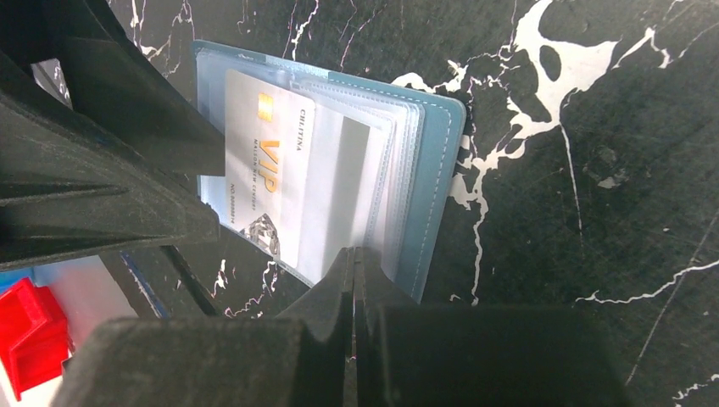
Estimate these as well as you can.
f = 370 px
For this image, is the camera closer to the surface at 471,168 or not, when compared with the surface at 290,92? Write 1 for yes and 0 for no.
1
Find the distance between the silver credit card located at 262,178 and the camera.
About 17.6 cm.
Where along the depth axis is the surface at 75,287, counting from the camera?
54.7 cm or so.
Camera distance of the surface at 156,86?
17.0 cm or so.
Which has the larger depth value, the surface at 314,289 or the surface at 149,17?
the surface at 149,17
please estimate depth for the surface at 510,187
About 11.9 cm from the camera.
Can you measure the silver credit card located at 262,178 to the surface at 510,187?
It comes to 11.2 cm.
